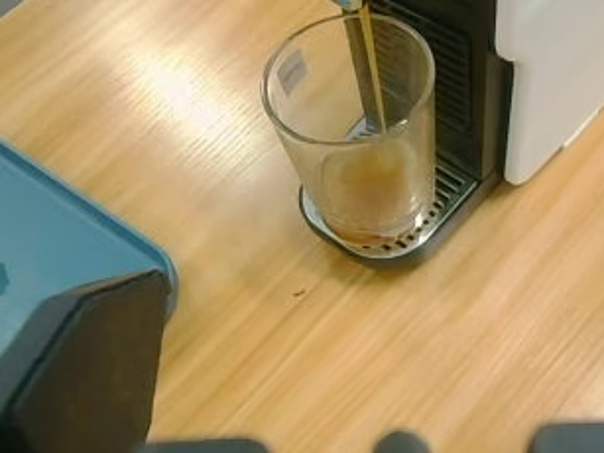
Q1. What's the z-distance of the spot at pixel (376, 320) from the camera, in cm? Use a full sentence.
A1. The estimated depth of the spot at pixel (376, 320) from the camera is 30.8cm.

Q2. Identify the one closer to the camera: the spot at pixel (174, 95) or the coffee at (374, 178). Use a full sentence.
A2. In the comparison between the spot at pixel (174, 95) and the coffee at (374, 178), the closer to the camera is the coffee at (374, 178).

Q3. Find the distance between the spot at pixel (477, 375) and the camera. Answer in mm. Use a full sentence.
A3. The estimated depth of the spot at pixel (477, 375) from the camera is 278mm.

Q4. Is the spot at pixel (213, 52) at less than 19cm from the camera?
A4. No

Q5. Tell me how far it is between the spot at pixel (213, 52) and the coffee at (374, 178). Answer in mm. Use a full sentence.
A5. The coffee at (374, 178) lies at a distance from the spot at pixel (213, 52) of about 232mm.

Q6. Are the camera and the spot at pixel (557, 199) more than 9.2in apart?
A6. Yes

